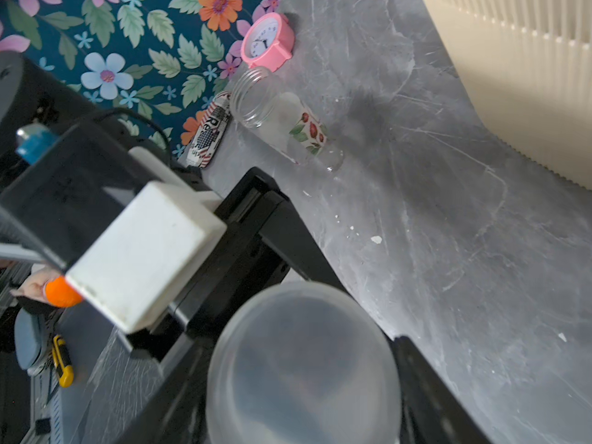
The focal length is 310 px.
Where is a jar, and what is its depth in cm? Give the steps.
Position in the image: (268, 108)
Endpoints: (270, 144), (301, 102)
Apparent span = √((301 - 270)² + (144 - 102)²) = 52 px
True span ≈ 5.9 cm
Depth = focal length · true span / apparent span = 310 · 5.9 / 52 = 35.2 cm
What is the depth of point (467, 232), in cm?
31.7
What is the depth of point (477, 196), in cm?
32.4
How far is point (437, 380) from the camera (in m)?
0.075
